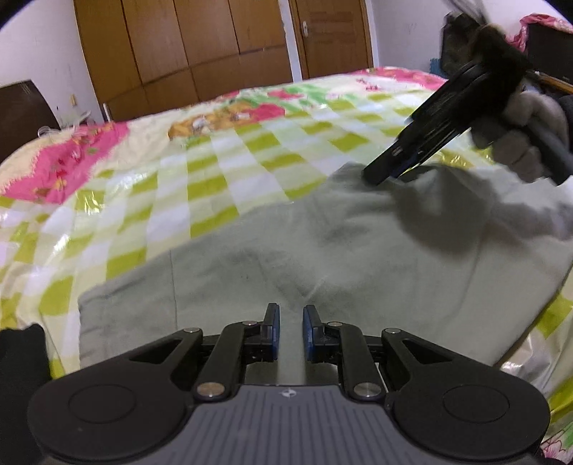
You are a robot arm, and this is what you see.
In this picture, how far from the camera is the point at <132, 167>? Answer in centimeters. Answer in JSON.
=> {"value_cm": 48.5}
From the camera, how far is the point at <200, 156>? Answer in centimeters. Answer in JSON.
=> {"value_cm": 46.6}
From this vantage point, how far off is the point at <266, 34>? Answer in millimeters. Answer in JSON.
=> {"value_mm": 1768}
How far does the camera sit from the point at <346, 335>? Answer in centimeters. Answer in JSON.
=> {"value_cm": 9.4}
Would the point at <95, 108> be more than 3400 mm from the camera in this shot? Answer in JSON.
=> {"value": false}
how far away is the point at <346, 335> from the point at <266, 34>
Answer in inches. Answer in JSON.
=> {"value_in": 99.5}
